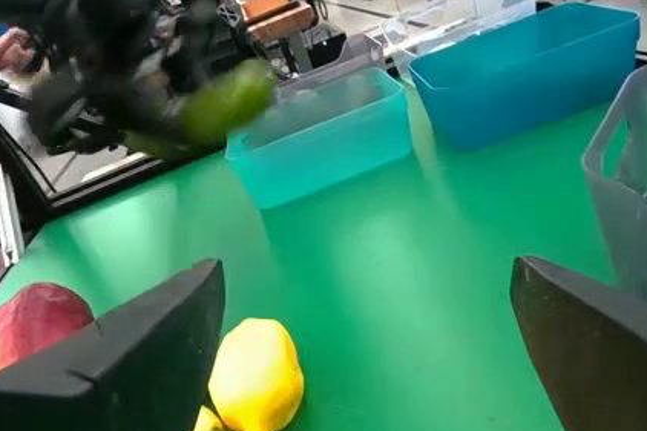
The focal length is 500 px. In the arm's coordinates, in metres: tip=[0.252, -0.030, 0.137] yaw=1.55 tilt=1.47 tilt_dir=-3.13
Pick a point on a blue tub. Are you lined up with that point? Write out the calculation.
Blue tub: pixel (534, 71)
Spot straight below the gripper: below the image
Gap right in the image ≈ 0.170 m
Gap up in the image ≈ 0.381 m
Image right, in the arm's axes = (cos(yaw), sin(yaw)) = (cos(1.55), sin(1.55)) = (0.021, 1.000)
Image up, in the arm's axes = (-sin(yaw), cos(yaw)) = (-1.000, 0.021)
Move = gap right * image right + gap up * image up = 0.170 * (0.021, 1.000) + 0.381 * (-1.000, 0.021) = (-0.377, 0.178) m
Target = tip + move = (0.252, -0.030) + (-0.377, 0.178) = (-0.125, 0.148) m
Length of the move = sqrt((-0.377)^2 + 0.178^2) = 0.417 m
Lined up (within 0.02 m)? 0.417 >= 0.02, so no
